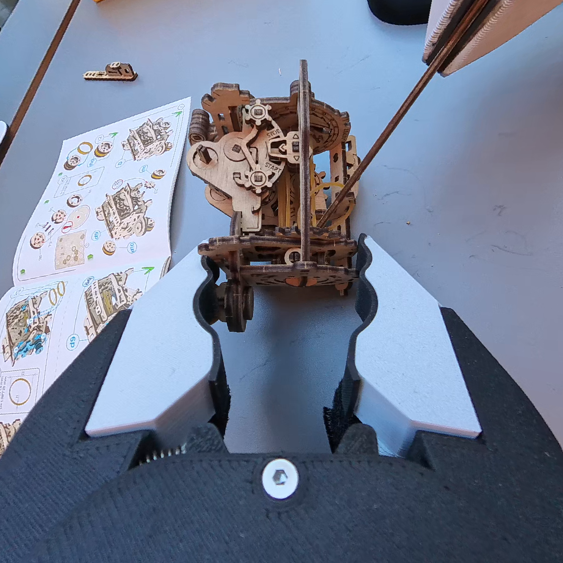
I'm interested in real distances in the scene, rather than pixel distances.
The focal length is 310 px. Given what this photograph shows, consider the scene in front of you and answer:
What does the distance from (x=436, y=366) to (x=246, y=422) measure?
0.345 feet

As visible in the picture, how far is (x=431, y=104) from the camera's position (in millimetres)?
176

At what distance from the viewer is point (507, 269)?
0.13 meters

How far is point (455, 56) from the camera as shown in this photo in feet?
0.32

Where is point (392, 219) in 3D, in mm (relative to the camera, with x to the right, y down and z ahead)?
(60, -33, 160)

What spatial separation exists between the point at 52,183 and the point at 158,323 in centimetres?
27.4

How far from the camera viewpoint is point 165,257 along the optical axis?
20.1 centimetres

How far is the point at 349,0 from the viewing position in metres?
0.23

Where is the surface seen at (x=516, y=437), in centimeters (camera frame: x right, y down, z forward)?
(4.6, 3.0, 6.0)

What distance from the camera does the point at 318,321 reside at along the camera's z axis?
15.5 centimetres

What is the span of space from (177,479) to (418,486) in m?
0.04

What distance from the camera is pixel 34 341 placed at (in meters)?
0.21

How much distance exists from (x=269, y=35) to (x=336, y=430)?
0.30 metres

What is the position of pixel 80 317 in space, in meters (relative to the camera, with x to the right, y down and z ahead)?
(-0.127, 0.022, 0.200)

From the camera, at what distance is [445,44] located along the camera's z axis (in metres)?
0.09

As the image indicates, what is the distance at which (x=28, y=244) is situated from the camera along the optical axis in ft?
0.81

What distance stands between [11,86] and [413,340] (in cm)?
55.7
